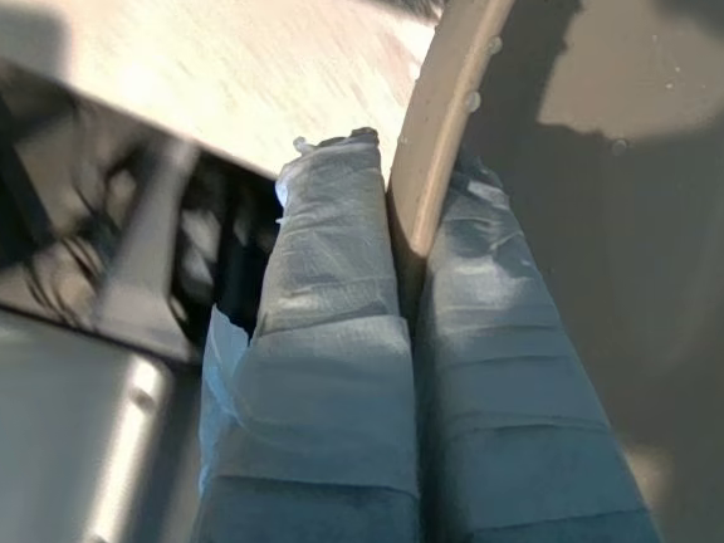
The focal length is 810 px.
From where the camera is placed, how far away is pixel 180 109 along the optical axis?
16.98 inches

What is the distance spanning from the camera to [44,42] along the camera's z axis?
17.11 inches

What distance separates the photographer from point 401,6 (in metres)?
0.394

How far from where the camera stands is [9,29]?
43.7 centimetres

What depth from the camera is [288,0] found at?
0.402m

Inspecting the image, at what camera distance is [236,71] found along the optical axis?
0.418 meters

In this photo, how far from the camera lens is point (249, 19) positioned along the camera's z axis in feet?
1.343

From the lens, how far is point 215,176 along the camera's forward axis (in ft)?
1.503
